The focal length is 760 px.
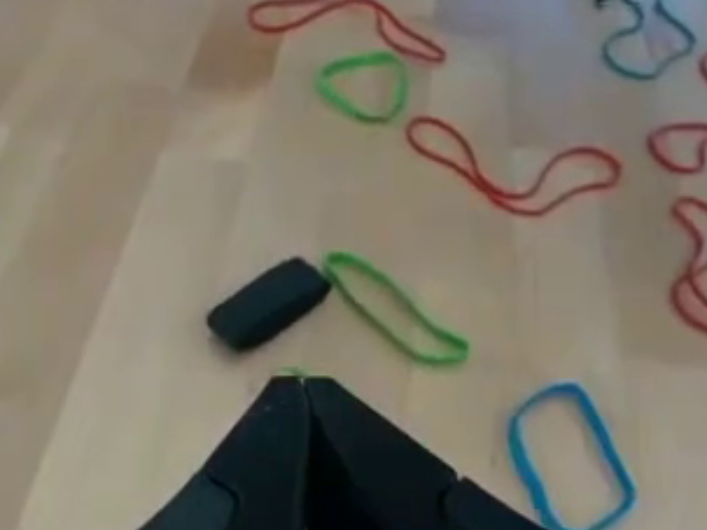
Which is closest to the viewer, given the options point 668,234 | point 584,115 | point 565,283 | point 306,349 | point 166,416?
point 166,416

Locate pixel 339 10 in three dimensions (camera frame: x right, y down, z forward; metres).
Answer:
(-0.012, -0.167, 0.508)

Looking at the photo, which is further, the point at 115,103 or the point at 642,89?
the point at 642,89

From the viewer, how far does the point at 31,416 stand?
28.4 cm

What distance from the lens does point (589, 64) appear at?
518 millimetres

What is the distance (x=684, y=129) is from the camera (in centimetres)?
49.2

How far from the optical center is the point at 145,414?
0.296 meters

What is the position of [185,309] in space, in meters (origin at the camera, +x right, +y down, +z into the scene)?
(-0.076, 0.020, 0.332)

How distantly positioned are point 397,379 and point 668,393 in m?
0.122

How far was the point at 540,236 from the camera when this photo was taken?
16.09 inches

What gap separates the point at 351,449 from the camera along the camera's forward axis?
8.3cm

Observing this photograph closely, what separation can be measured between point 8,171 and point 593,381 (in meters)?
0.296

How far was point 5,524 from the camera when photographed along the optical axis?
25.6cm

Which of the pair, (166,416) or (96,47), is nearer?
(166,416)

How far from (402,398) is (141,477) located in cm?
11.5

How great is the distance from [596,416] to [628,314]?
0.216ft

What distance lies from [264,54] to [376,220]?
0.142 metres

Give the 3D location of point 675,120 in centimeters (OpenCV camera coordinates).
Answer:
(18.8, -8.6, 49.6)

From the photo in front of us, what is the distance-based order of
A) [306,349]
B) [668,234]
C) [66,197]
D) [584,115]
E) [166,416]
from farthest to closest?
1. [584,115]
2. [668,234]
3. [66,197]
4. [306,349]
5. [166,416]

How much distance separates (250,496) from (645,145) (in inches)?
17.73

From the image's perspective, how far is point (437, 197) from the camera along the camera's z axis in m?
0.411

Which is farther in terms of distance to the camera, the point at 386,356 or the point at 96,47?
the point at 96,47

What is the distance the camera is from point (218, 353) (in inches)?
12.68
